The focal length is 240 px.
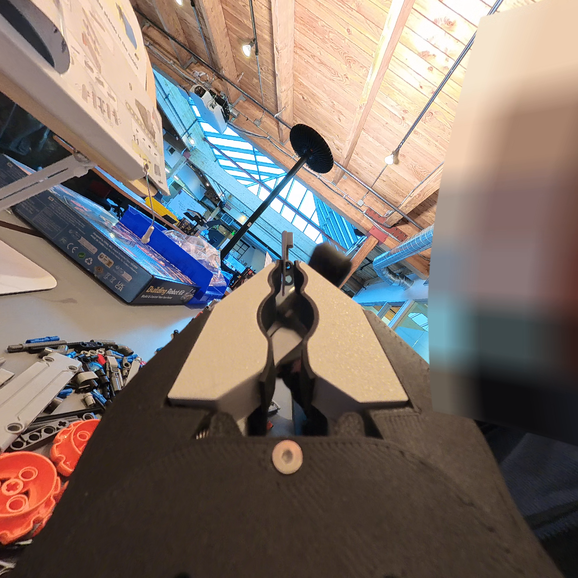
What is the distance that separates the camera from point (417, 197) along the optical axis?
11.089 feet

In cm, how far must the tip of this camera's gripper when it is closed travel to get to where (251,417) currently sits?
22.7

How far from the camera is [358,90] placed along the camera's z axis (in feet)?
9.65

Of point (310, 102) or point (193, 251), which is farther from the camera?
point (310, 102)

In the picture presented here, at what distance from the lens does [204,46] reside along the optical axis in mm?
3882

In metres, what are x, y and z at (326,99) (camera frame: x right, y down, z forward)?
(0.523, -2.641, 3.385)

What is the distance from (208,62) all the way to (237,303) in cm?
578.8

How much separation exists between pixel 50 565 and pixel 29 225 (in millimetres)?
522

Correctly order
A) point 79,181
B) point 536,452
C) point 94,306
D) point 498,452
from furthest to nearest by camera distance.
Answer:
point 79,181 > point 94,306 > point 498,452 > point 536,452

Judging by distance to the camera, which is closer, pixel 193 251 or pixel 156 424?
pixel 156 424

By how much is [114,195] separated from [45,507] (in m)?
2.57

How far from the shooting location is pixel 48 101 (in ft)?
0.58

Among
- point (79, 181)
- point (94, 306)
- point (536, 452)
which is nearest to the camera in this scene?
point (536, 452)

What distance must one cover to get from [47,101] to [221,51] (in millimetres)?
5013

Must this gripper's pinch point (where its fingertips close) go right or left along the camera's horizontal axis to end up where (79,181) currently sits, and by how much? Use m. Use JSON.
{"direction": "left", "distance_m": 1.797}

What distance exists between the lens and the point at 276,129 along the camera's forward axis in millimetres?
4622

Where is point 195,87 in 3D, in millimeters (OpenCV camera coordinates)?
(-1495, -3213, 3866)

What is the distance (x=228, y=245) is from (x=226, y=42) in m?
3.93

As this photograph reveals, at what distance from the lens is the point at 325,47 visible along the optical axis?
2.77 metres

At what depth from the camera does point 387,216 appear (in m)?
4.39

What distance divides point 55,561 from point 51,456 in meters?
0.15

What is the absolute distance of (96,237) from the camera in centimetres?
38.5

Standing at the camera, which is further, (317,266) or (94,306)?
(94,306)

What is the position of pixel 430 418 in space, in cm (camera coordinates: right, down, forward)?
(3.5, 3.2, 6.0)

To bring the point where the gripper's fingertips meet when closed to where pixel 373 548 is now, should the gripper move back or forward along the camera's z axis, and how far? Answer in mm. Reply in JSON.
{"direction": "back", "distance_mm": 113}

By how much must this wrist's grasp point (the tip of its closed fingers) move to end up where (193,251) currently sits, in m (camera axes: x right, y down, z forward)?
(-0.285, -0.095, 0.572)

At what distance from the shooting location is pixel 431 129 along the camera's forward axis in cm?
274.8
